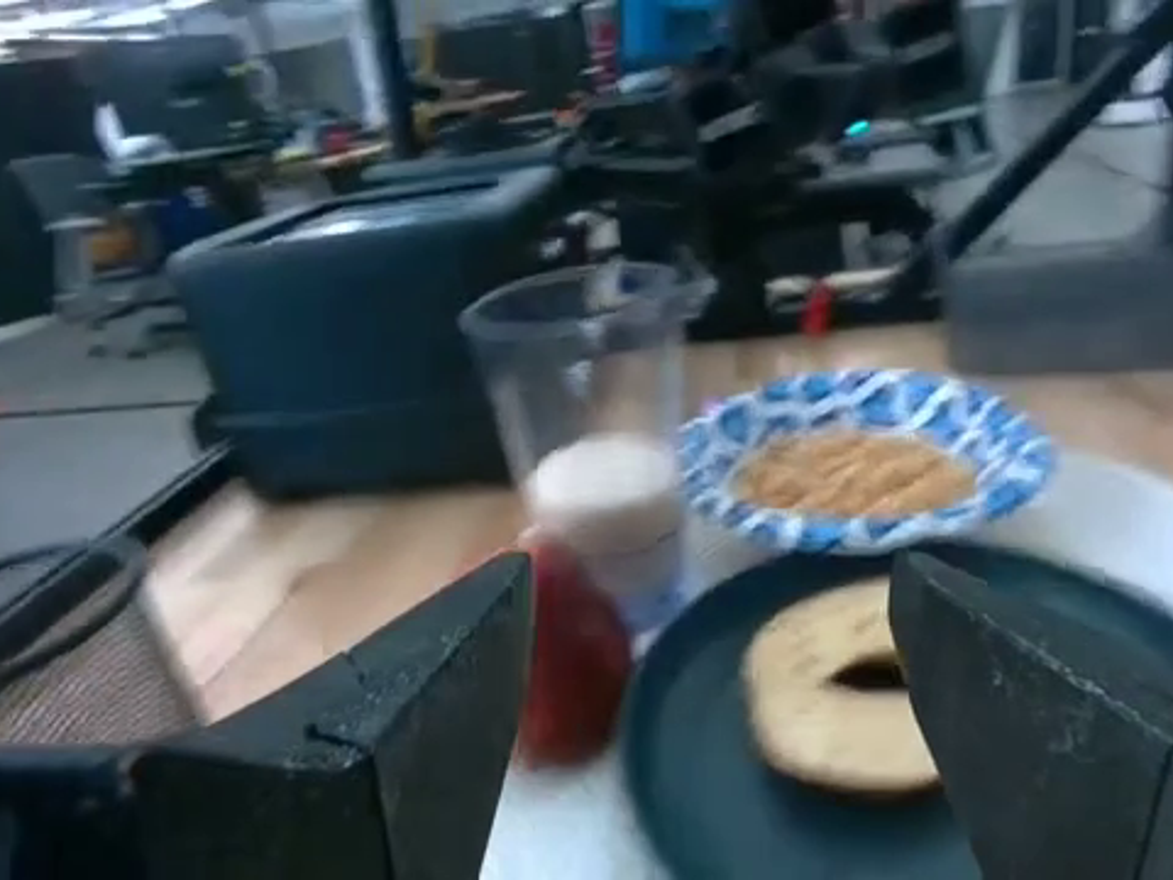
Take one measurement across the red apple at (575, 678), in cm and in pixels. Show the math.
Real span ~ 7.3 cm
Opposite edges: (573, 765), (579, 562)
Span in pixels = sqrt((579 - 573)**2 + (765 - 562)**2) = 203 px
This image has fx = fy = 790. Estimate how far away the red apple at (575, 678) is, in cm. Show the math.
Distance from the camera = focal length * real span / span in pixels = 790 * 7.3 / 203 = 28.4 cm
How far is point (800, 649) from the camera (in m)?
0.30
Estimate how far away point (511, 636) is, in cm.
9.3
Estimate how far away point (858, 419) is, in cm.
47.1
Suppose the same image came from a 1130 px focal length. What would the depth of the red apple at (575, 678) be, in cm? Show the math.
Distance from the camera = focal length * real span / span in pixels = 1130 * 7.3 / 203 = 40.6 cm
